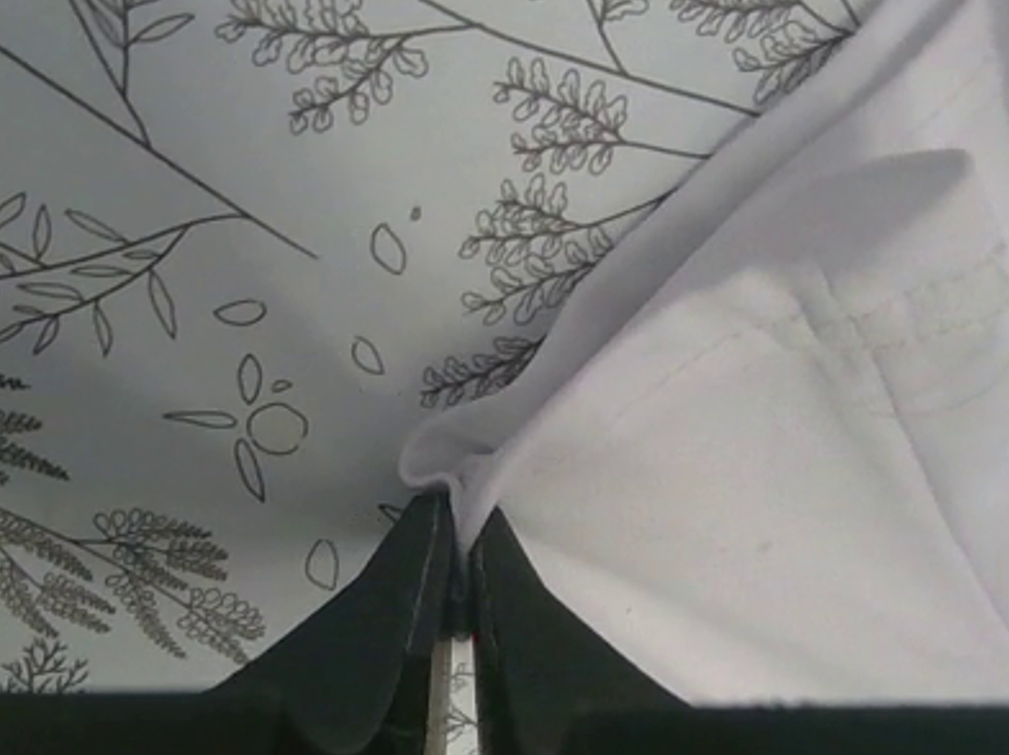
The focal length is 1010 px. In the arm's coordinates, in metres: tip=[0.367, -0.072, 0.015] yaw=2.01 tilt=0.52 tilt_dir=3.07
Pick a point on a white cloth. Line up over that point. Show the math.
White cloth: at (940, 422)
Going straight down, the gripper lands at: (453, 526)
Gap right in the image ≈ 0.081 m
Gap up in the image ≈ 0.008 m
Image right, in the arm's axes = (cos(yaw), sin(yaw)) = (cos(2.01), sin(2.01)) = (-0.425, 0.905)
Image up, in the arm's axes = (-sin(yaw), cos(yaw)) = (-0.905, -0.425)
Move = gap right * image right + gap up * image up = 0.081 * (-0.425, 0.905) + 0.008 * (-0.905, -0.425) = (-0.042, 0.070) m
New position = tip + move = (0.367, -0.072) + (-0.042, 0.070) = (0.325, -0.002) m
Distance to move = sqrt((-0.042)^2 + 0.070^2) = 0.082 m
Lined up before the move (within 0.02 m)? 0.082 >= 0.02, so no
